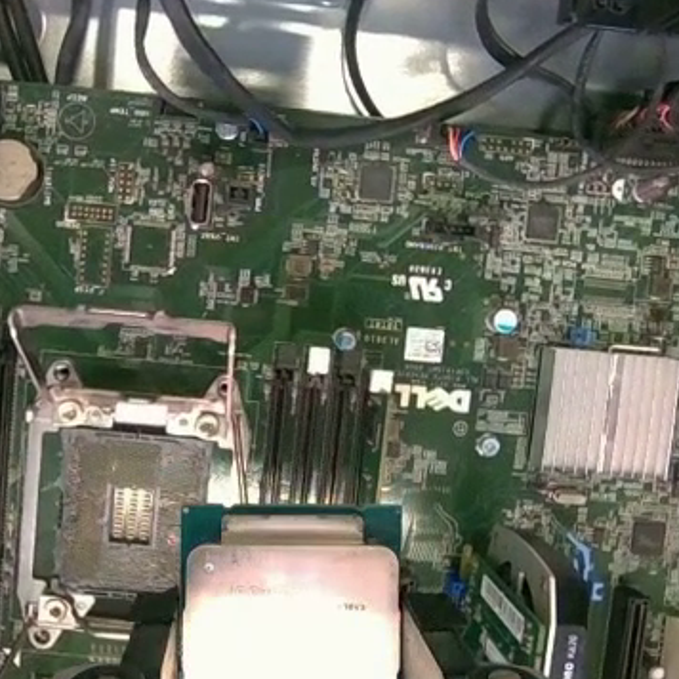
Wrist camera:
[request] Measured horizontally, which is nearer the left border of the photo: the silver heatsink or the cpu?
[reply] the cpu
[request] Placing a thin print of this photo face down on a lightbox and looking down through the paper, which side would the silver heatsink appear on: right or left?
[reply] left
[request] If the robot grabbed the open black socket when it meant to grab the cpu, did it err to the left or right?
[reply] left
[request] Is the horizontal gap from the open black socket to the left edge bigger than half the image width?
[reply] no
